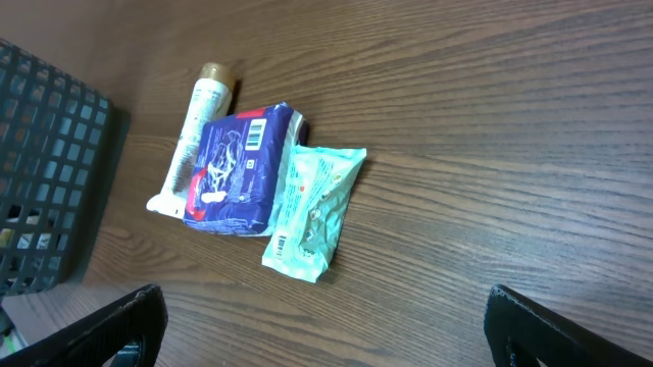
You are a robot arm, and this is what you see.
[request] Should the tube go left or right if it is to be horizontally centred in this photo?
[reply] right
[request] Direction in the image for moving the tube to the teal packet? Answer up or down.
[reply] down
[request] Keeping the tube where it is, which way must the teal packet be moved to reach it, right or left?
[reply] left
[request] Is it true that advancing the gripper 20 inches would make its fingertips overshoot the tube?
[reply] yes
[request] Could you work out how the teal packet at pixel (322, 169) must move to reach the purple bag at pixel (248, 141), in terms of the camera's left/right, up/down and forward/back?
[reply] 2.9 inches left, 1.2 inches up, 0.9 inches forward
